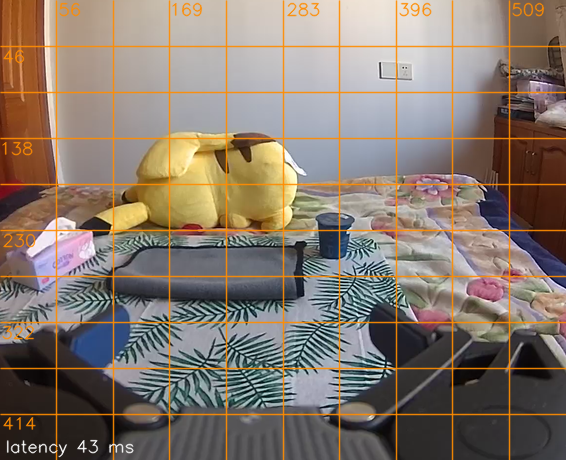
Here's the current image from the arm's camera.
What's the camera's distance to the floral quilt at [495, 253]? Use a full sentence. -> From the viewpoint of this photo, the floral quilt at [495, 253] is 0.64 m away.
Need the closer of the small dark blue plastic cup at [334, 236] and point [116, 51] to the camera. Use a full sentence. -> Checking the small dark blue plastic cup at [334, 236] against point [116, 51], the one with less depth is the small dark blue plastic cup at [334, 236].
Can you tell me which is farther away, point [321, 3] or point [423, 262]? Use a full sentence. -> Checking point [321, 3] against point [423, 262], the farther from the camera turns out to be point [321, 3].
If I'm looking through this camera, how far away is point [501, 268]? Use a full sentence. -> Measured from the camera, point [501, 268] is 0.59 m away.
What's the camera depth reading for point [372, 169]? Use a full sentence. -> The estimated depth of point [372, 169] from the camera is 1.74 m.
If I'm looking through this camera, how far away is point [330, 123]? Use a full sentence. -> The camera depth at point [330, 123] is 1.68 m.
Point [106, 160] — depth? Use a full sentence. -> Point [106, 160] sits 1.79 m from the camera.
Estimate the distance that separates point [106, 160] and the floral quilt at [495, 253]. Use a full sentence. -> From point [106, 160] to the floral quilt at [495, 253] it is 1.85 m.
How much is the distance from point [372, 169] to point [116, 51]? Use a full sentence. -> A string stretched from point [372, 169] to point [116, 51] would measure 1.44 m.
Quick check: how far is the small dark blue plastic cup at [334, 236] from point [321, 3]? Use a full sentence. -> distance from the small dark blue plastic cup at [334, 236] to point [321, 3] is roughly 1.39 m
